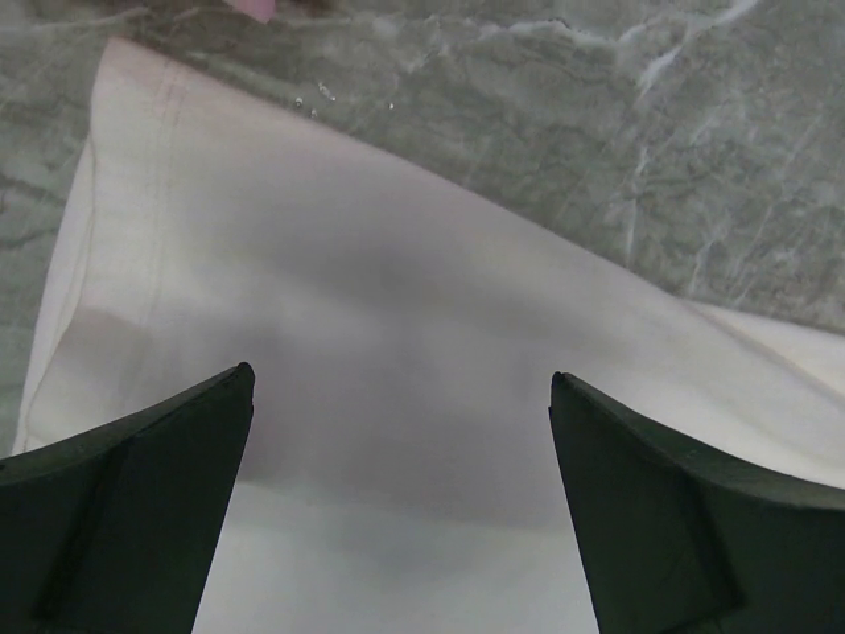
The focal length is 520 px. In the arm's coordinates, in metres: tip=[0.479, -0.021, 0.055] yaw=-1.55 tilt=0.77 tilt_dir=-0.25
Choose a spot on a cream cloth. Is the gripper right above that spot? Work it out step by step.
Cream cloth: at (403, 316)
Going straight down, the gripper lands at: (378, 353)
Error right in the image ≈ 0.009 m
Error up in the image ≈ 0.013 m
Image right, in the arm's axes = (cos(yaw), sin(yaw)) = (cos(-1.55), sin(-1.55)) = (0.021, -1.000)
Image up, in the arm's axes = (-sin(yaw), cos(yaw)) = (1.000, 0.021)
Move = error right × image right + error up × image up = 0.009 × (0.021, -1.000) + 0.013 × (1.000, 0.021) = (0.013, -0.009) m
Goal = tip + move = (0.479, -0.021) + (0.013, -0.009) = (0.492, -0.030) m
Distance to move = √(0.013² + (-0.009)²) = 0.016 m
Lined up (within 0.02 m)? 0.016 < 0.02, so yes
